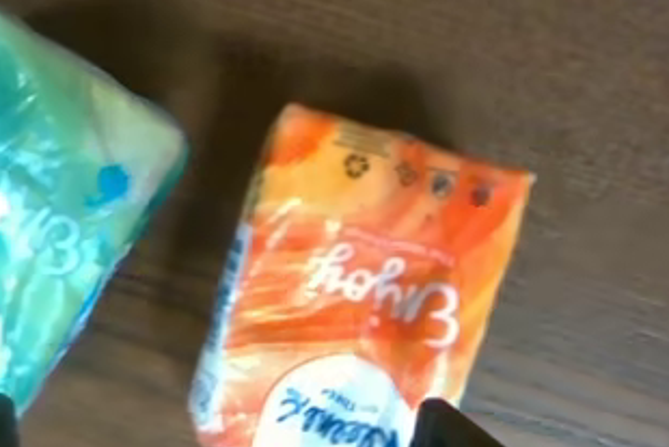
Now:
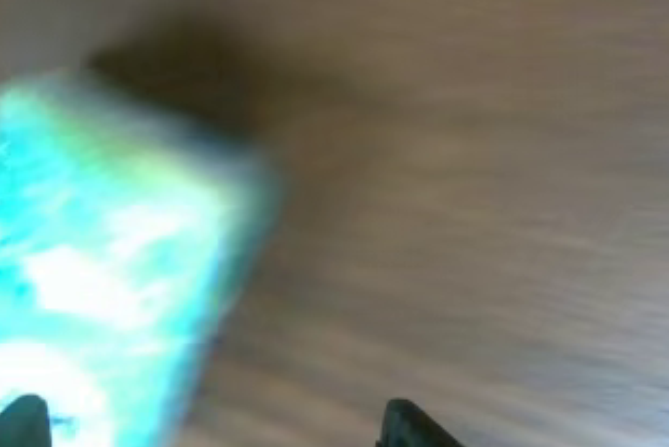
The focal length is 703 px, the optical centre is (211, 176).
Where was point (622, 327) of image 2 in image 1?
hidden
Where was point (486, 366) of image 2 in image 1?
hidden
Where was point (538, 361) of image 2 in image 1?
hidden
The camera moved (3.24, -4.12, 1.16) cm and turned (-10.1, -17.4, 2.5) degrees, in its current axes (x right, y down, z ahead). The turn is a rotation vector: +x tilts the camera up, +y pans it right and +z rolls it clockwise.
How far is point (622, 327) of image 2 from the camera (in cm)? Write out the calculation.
Same point in image 1: hidden, so can't triangulate
Estimated depth ≈ 13.1 cm
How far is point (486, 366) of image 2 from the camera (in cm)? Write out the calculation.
Same point in image 1: hidden, so can't triangulate
Estimated depth ≈ 14.1 cm
